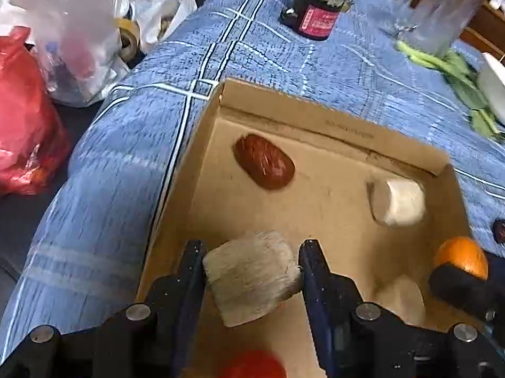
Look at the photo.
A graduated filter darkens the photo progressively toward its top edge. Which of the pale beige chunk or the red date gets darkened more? the red date
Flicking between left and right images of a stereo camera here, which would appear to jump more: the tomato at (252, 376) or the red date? the tomato
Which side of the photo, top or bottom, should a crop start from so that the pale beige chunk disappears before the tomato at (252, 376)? top
